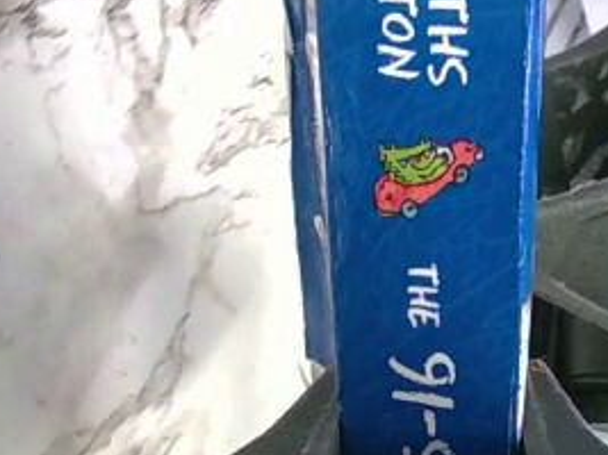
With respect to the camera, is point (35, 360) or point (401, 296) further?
point (35, 360)

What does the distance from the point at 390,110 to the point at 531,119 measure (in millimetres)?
15

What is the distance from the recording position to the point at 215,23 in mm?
341

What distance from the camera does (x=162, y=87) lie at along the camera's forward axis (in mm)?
318

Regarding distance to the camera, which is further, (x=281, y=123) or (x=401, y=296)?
(x=281, y=123)

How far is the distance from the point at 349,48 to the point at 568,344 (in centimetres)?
29.7

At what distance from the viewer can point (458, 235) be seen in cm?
9.8

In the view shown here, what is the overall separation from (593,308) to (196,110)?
0.195 m

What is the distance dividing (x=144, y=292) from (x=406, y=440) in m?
0.208

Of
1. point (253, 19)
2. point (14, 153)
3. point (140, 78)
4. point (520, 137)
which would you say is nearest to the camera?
point (520, 137)

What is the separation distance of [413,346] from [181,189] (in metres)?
0.226

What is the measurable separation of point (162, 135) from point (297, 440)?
223 millimetres

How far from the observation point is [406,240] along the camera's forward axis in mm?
100

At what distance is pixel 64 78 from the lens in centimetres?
28.7

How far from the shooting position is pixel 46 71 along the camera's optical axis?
0.283 meters

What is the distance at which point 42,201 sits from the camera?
10.95 inches

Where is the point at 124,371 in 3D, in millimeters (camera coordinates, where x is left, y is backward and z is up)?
(56, -299, -46)

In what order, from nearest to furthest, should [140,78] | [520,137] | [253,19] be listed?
[520,137] < [140,78] < [253,19]

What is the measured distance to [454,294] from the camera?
0.330 feet

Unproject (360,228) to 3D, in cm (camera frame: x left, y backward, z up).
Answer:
(-0.7, -10.1, 0.0)

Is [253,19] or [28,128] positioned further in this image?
[253,19]

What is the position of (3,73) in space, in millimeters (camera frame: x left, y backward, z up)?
(82, -271, 43)

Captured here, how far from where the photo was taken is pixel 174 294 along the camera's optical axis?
31.8cm
